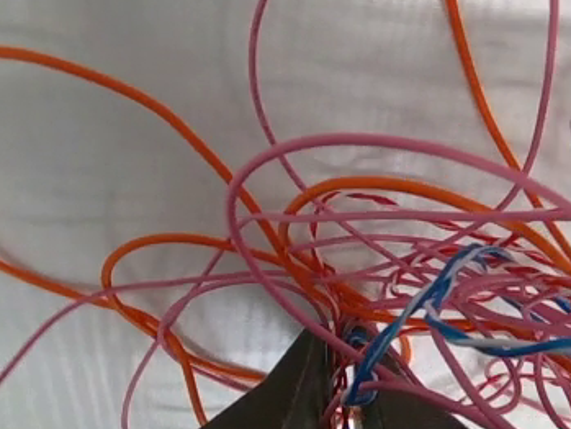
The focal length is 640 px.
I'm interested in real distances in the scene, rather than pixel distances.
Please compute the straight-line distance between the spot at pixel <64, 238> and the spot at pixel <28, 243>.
about 0.3 in

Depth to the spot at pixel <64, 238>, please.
about 5.3 in

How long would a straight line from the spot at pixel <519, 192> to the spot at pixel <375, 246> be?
about 1.3 in

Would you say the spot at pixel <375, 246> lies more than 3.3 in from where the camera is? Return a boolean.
true

